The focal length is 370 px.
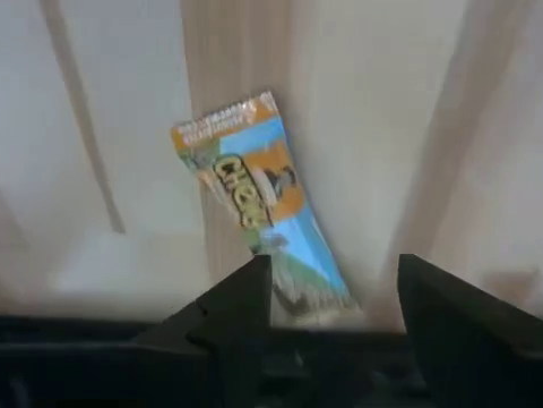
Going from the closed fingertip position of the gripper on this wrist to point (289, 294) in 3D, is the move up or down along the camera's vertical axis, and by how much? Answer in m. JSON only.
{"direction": "down", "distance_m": 0.027}

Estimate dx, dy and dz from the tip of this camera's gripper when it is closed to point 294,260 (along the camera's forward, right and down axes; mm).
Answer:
(65, -8, 7)

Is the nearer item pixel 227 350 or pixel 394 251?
pixel 227 350

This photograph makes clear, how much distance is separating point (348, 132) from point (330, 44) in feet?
0.109

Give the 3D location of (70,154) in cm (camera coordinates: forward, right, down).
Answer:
(16.2, -8.5, -2.1)

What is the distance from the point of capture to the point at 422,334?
0.087m

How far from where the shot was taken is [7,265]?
0.211m

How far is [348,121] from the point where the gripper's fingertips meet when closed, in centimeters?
6.0

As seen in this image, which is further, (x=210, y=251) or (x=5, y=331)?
(x=5, y=331)

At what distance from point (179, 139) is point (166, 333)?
0.097 m

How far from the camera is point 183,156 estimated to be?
148 mm

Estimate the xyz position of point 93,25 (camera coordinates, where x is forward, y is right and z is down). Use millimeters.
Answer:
(128, -59, -60)

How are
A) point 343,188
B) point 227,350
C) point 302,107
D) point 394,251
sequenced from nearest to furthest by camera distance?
1. point 227,350
2. point 302,107
3. point 343,188
4. point 394,251

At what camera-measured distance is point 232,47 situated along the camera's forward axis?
126 millimetres

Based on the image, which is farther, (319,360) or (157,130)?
(319,360)

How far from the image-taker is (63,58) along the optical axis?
0.448 ft

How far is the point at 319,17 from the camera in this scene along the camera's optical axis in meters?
0.117

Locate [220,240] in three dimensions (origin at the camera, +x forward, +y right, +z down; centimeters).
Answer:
(18.8, -2.5, 1.9)

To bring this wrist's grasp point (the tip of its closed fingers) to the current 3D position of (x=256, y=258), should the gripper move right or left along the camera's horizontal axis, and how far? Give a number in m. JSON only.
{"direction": "left", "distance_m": 0.024}

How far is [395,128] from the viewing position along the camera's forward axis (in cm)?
13.8

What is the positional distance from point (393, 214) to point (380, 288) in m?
0.052

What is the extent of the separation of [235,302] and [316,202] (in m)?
0.095

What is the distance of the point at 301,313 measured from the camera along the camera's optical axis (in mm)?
200

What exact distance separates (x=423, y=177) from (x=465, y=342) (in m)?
0.095

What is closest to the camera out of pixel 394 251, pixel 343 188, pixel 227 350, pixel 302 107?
pixel 227 350

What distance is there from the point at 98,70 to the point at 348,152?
0.321ft

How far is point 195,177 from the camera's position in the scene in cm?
16.2
